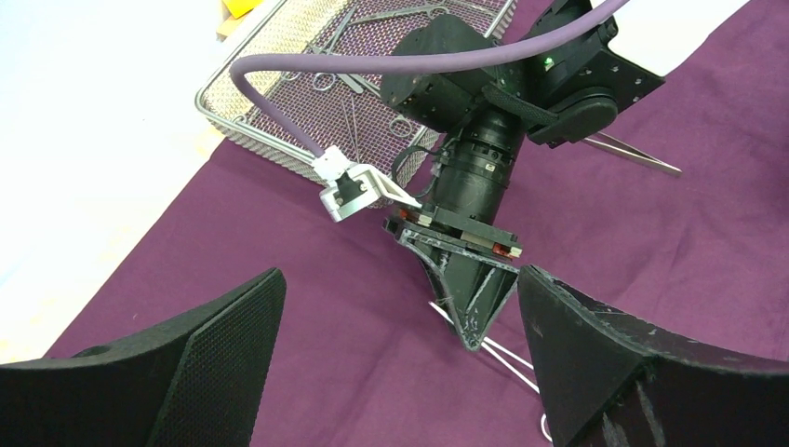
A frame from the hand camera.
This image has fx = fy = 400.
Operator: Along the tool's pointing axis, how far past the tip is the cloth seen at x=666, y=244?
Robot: Roughly 15.3 cm.
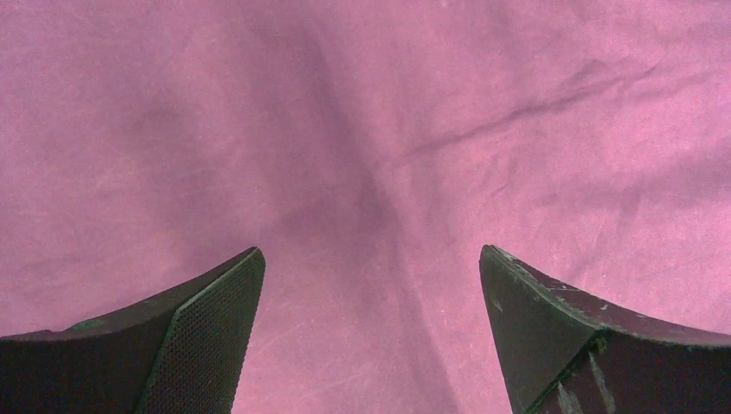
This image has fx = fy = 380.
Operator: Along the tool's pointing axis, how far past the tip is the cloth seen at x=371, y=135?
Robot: Roughly 7.8 cm.
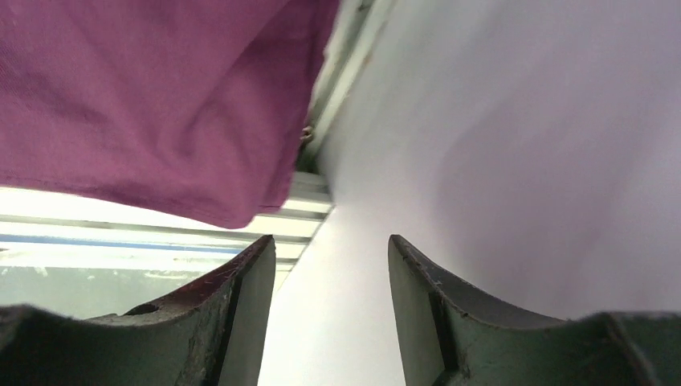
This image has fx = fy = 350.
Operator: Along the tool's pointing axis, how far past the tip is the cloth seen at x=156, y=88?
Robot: Roughly 6.0 cm.
